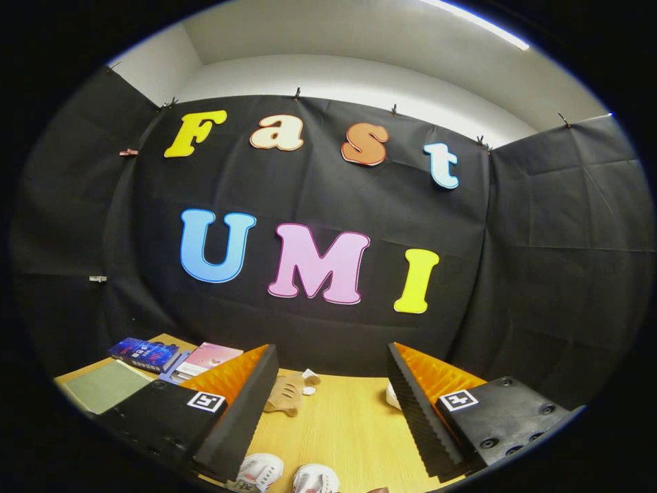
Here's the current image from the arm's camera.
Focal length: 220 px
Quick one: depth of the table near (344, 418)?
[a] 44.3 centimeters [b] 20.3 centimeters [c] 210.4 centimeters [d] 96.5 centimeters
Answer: a
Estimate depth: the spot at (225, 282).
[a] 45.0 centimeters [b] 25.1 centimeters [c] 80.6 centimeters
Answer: c
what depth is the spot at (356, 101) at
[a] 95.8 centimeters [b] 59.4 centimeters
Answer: a
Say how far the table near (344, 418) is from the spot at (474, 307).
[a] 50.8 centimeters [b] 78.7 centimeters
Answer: b
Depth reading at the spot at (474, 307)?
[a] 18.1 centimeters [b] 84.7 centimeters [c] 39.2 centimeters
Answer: b
